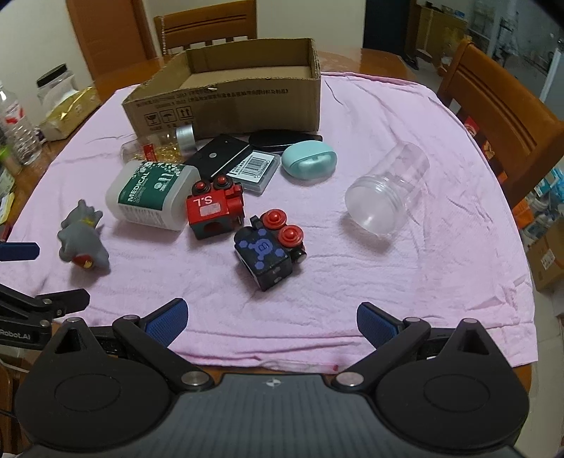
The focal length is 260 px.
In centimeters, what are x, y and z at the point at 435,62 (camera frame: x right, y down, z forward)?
(213.1, -236.8, 236.0)

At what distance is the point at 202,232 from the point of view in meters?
0.222

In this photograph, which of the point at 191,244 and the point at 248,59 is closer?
the point at 191,244

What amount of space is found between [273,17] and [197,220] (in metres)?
2.106

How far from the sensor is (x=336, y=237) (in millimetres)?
224

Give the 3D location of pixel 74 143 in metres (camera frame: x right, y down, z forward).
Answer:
(-0.382, -0.189, 0.368)

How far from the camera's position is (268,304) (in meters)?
0.194

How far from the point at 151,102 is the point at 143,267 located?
7.91 inches

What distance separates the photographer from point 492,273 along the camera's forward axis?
0.188 metres

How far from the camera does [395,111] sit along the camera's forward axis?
0.329m

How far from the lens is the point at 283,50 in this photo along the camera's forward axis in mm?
396

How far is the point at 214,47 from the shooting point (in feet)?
1.277

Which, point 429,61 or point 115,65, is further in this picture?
point 429,61

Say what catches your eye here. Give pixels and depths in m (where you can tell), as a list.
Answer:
- dark blue toy train [270,248]: 0.190 m
- barcoded card box [256,171]: 0.259 m
- water bottle [16,123]
- clear jar [388,189]
- black case [222,155]: 0.263 m
- teal case [310,160]: 0.252 m

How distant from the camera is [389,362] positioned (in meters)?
0.062

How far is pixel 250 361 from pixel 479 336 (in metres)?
0.146

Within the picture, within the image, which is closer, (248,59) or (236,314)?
(236,314)

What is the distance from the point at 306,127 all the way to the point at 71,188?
0.339 meters
